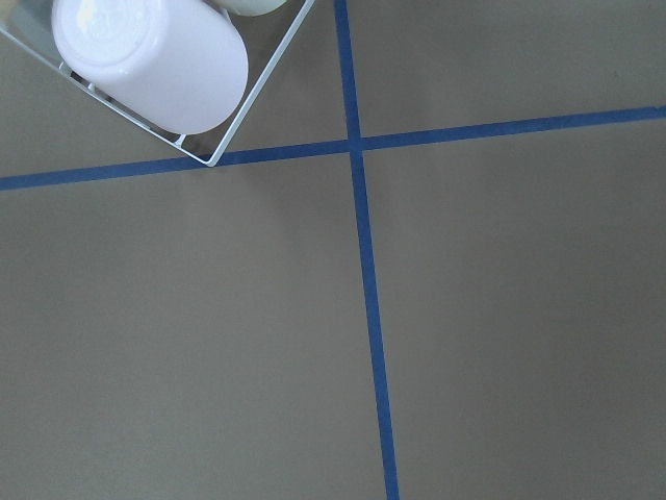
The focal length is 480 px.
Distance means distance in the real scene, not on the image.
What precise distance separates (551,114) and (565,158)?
0.037 metres

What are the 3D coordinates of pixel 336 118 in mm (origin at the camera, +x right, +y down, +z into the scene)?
(2, -105, 378)

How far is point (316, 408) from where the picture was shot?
0.381 m

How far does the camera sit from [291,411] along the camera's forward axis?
38.1cm

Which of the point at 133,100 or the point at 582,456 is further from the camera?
the point at 582,456

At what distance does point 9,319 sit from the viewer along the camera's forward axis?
381 millimetres

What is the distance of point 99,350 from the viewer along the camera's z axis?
0.381 m

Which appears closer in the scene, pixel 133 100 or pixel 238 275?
pixel 133 100

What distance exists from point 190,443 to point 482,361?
238 millimetres

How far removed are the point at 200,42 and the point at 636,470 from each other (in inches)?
17.16

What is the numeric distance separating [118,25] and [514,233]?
11.88 inches

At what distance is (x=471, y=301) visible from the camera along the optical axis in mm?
380

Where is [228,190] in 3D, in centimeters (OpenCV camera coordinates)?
(-8.2, -4.9, 37.9)

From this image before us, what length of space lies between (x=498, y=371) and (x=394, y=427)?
0.305ft

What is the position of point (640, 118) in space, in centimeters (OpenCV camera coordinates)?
(24.0, -10.5, 37.8)

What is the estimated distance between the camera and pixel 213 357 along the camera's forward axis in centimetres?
38.1

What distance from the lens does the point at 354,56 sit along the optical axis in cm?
37.8

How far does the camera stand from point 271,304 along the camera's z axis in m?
0.380

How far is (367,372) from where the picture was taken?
1.250 feet

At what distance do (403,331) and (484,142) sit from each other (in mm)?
161

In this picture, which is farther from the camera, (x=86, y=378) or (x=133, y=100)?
(x=86, y=378)
